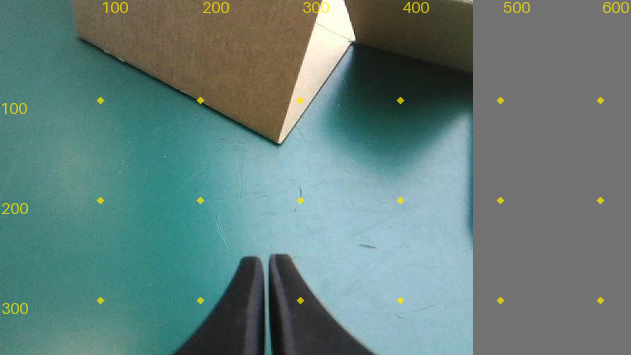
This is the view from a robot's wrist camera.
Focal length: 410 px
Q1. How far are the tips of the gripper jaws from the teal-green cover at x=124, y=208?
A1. 159 millimetres.

